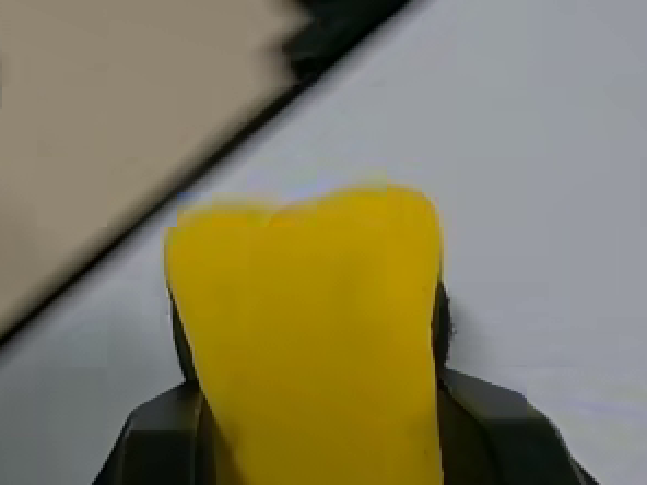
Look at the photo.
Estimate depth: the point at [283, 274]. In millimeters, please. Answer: Looks like 101 mm.
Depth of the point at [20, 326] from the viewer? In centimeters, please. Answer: 12.5 cm.
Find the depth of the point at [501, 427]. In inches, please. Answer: 3.2 in, roughly.
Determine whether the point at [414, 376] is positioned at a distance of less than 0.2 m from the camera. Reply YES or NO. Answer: YES
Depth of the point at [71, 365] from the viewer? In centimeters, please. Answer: Looks like 12.0 cm.
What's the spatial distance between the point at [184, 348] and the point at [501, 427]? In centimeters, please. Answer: Around 3.9 cm, point to point.
